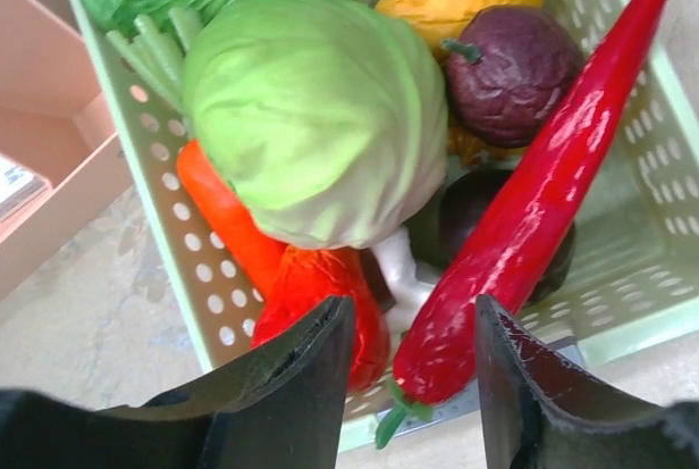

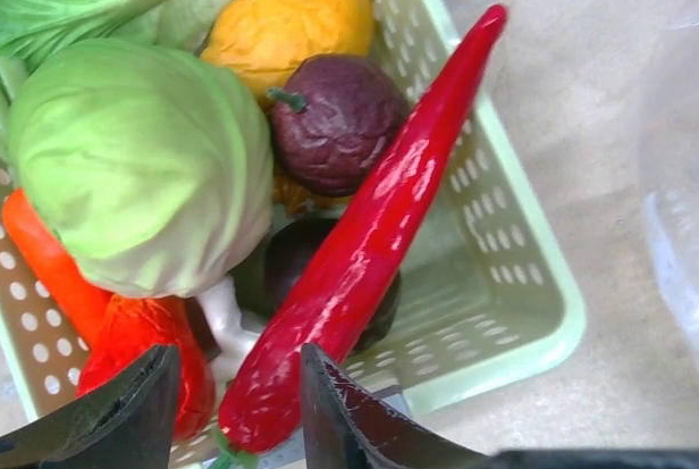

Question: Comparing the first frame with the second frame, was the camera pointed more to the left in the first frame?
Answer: yes

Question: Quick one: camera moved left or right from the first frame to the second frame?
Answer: right

